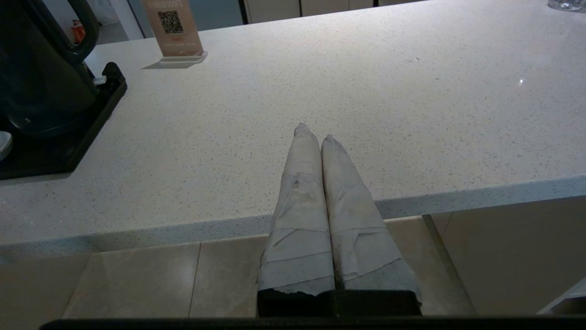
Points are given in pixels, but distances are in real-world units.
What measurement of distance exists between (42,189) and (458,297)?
4.257 ft

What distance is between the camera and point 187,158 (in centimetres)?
40.1

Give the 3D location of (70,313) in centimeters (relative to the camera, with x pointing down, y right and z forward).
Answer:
(59.2, -90.6, 116.3)

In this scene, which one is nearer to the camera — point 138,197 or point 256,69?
point 138,197

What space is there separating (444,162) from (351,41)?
0.337m

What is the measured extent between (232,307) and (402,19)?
1110 mm

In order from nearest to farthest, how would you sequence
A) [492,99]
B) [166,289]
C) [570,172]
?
1. [570,172]
2. [492,99]
3. [166,289]

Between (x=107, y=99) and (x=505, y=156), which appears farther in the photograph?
(x=107, y=99)

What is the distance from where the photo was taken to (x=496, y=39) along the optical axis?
1.691 feet

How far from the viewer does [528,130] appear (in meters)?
0.366

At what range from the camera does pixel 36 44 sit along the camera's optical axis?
400 mm

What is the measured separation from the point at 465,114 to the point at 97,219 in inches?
19.28

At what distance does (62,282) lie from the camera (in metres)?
1.175

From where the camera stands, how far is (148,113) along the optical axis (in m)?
0.485

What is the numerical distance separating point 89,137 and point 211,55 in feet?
0.945

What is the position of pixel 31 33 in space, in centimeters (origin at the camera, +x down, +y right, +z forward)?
(-18.1, -35.9, 39.3)

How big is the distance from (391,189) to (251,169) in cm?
17.1

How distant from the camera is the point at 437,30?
557mm

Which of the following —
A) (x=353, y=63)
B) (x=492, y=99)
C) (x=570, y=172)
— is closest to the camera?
(x=570, y=172)

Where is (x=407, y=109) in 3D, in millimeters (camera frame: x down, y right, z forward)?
(-82, 161, 421)

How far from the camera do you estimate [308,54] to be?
557 mm

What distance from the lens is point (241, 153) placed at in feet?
1.308

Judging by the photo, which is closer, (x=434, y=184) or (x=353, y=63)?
(x=434, y=184)
